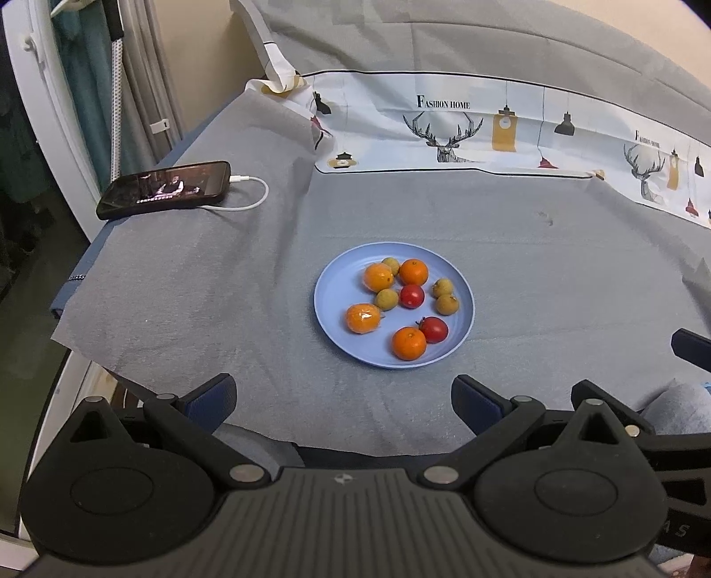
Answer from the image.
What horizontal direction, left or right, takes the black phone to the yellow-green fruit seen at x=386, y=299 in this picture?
right
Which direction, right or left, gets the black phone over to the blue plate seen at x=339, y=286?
right
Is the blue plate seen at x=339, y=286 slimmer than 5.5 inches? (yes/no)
no
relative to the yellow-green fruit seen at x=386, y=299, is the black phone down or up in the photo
up
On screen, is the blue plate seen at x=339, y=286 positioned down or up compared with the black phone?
down
